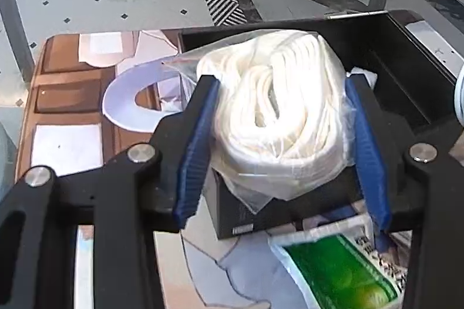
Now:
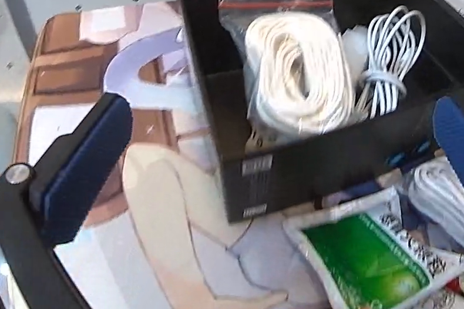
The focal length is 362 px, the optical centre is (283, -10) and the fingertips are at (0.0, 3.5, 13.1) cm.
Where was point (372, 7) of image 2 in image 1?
[354, 38]
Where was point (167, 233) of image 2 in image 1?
[162, 246]
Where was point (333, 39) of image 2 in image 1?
[318, 68]
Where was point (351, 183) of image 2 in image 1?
[329, 207]
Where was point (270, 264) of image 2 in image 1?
[255, 277]
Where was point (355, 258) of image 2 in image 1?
[331, 273]
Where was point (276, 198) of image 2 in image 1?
[262, 219]
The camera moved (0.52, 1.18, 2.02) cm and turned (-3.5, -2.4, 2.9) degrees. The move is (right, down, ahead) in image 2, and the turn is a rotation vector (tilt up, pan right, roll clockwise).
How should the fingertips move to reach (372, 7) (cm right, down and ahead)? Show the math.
Match in image 1: (354, 38)
Lens distortion: too large to triangulate
Estimated depth ≈ 27.7 cm
Right of the camera ≈ 7.0 cm
Down from the camera ≈ 1.3 cm
From the fingertips = (right, down, depth) − fingertips = (7.0, 1.3, 27.7) − (0.0, 3.5, 13.1) = (7.0, -2.2, 14.6) cm
Would the fingertips close on that exact spot? no
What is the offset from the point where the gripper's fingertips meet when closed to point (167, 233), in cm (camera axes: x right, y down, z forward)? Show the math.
Match in image 1: (162, 246)
Lens distortion: too large to triangulate
Estimated depth ≈ 15.5 cm
Right of the camera ≈ -6.3 cm
Down from the camera ≈ 13.1 cm
From the fingertips = (right, down, depth) − fingertips = (-6.3, 13.1, 15.5) − (0.0, 3.5, 13.1) = (-6.3, 9.6, 2.4) cm
Would the fingertips close on that exact spot? no
